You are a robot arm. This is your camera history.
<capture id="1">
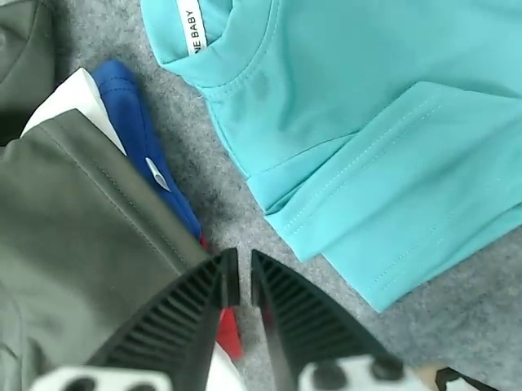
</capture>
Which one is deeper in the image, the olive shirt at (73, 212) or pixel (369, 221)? pixel (369, 221)
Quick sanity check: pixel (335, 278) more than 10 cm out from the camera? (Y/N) Y
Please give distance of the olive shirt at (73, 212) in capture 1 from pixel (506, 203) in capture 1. 21.9 cm
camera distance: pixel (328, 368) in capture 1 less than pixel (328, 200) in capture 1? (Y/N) Y
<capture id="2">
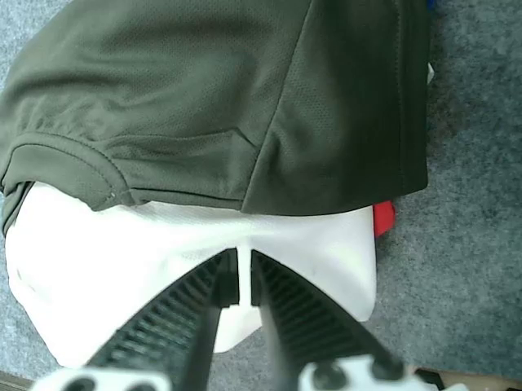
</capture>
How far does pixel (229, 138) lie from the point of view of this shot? 16.9 cm
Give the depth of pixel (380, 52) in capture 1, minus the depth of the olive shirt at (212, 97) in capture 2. 2.8 cm
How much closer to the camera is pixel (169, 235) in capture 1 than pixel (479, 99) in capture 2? 3.8 cm
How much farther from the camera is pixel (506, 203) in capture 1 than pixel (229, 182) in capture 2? 4.3 cm
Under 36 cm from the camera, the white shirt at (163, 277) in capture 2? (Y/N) Y
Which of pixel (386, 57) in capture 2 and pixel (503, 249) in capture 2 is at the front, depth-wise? pixel (386, 57) in capture 2
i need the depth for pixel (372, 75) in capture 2 16.7 cm
